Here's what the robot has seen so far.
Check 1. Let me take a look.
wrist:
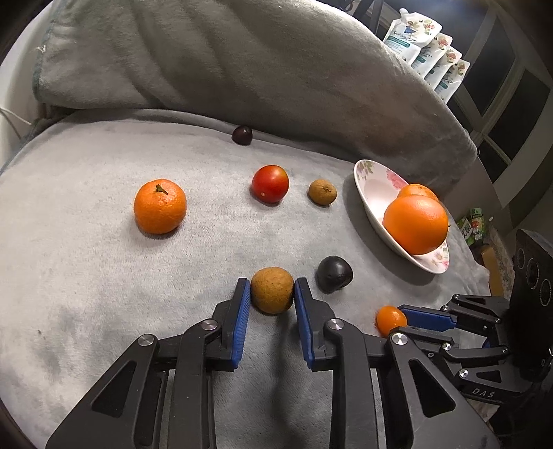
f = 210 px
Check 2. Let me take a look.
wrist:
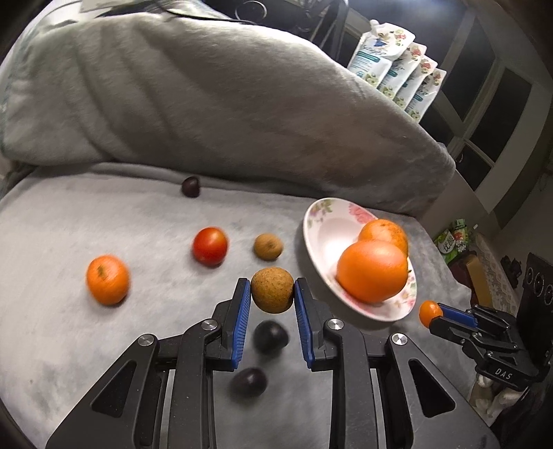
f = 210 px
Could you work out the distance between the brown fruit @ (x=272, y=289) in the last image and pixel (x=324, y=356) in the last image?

55 millimetres

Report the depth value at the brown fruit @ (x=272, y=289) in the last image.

116 millimetres

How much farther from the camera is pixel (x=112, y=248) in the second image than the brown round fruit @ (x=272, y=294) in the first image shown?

34 millimetres

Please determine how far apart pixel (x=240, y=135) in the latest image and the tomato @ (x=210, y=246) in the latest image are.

125 millimetres

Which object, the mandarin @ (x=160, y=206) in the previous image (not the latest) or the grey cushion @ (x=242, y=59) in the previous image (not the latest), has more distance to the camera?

The grey cushion

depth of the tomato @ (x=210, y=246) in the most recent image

170 millimetres

